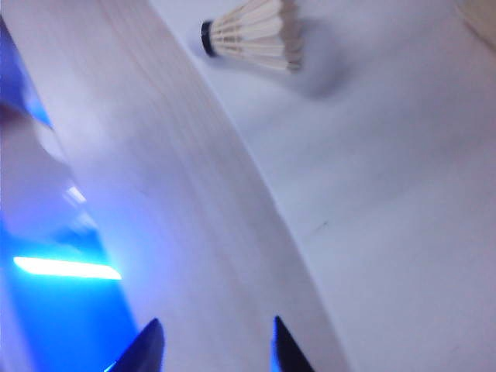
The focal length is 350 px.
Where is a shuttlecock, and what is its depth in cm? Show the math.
Position in the image: (259, 32)
Endpoints: (201, 35), (300, 35)
Apparent size = 300 − 201 = 99 px
Actual size ≈ 7.5 cm
Distance from the camera = focal length × actual size / apparent size = 350 × 7.5 / 99 = 26.5 cm
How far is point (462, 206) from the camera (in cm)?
24.1
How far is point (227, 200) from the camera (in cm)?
31.7
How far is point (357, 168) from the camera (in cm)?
25.3
